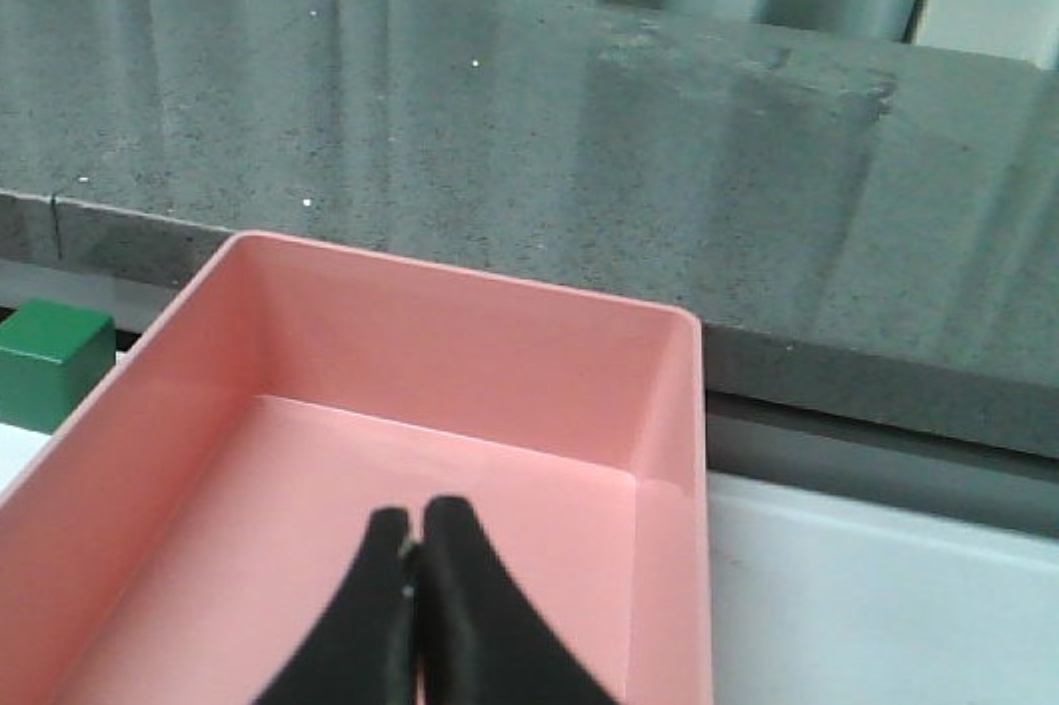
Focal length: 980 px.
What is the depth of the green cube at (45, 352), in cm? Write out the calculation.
Actual size ≈ 6.6 cm
Edge pixels: (30, 427), (56, 304)
Apparent size = √((56 - 30)² + (427 - 304)²) = 126 px
Distance from the camera = focal length · actual size / apparent size = 980 · 6.6 / 126 = 51.3 cm
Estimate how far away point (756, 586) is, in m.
0.470
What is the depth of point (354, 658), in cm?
8.0
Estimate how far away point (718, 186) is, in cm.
64.5
